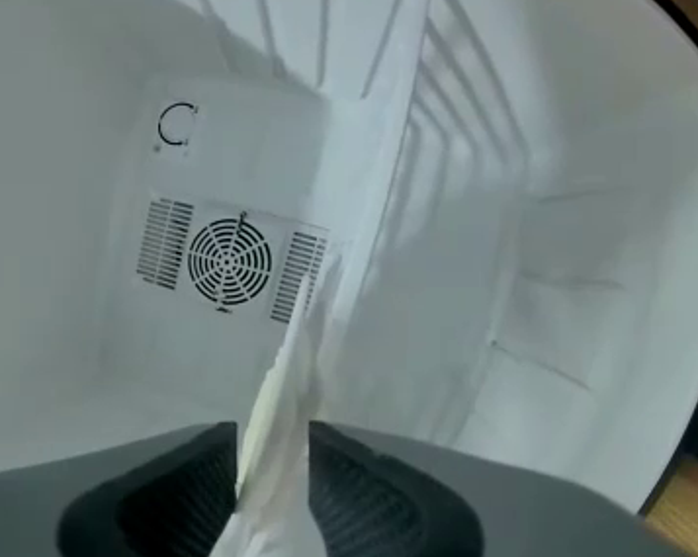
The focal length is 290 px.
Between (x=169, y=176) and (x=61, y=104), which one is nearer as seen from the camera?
(x=61, y=104)

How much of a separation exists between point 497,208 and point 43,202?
391 mm

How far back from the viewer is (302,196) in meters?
0.254

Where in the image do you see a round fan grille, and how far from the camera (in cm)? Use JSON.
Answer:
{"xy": [229, 255], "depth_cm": 24.8}

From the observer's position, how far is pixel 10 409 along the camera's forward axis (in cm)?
12.0

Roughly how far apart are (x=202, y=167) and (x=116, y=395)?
24.4cm

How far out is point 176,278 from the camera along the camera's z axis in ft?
0.805

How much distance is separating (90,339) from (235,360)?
155mm

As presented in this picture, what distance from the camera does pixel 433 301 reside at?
0.288m

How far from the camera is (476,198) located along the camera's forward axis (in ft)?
0.924

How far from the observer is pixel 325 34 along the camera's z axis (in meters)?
0.165

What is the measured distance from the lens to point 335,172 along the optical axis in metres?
0.256

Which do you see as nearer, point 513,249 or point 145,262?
point 145,262

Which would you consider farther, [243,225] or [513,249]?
[513,249]

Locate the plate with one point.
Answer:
(302, 374)

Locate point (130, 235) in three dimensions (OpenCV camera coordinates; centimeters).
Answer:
(-21.0, -4.4, 23.4)

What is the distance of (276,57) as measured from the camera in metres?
0.193

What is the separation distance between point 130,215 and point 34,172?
0.109 meters

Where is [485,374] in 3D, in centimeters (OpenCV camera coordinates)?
(13.6, 9.1, 28.2)
